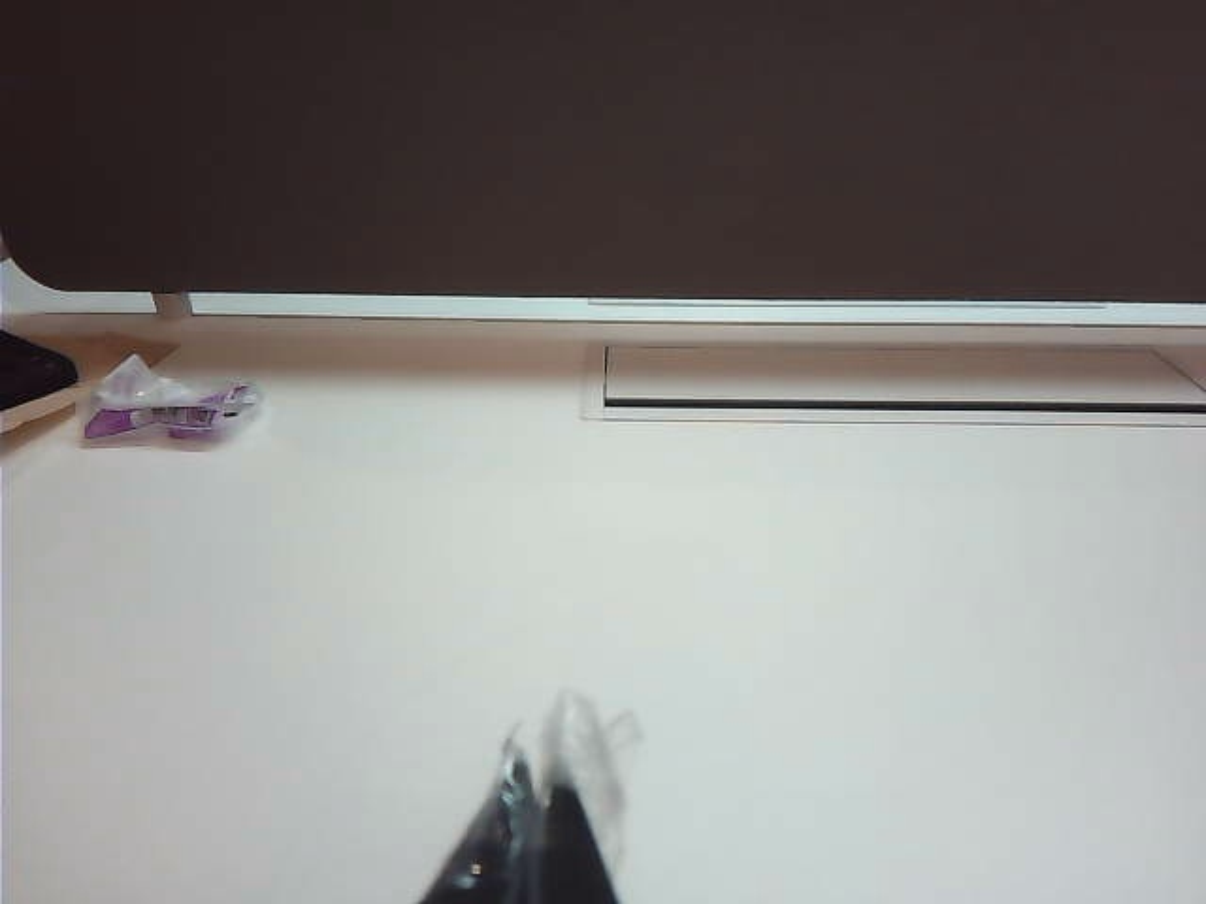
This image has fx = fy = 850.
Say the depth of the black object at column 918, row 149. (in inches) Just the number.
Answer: 21
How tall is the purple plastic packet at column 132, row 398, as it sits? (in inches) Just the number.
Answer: 1
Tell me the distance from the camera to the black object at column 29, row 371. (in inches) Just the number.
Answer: 20
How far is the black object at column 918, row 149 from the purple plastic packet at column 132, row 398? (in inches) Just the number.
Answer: 19
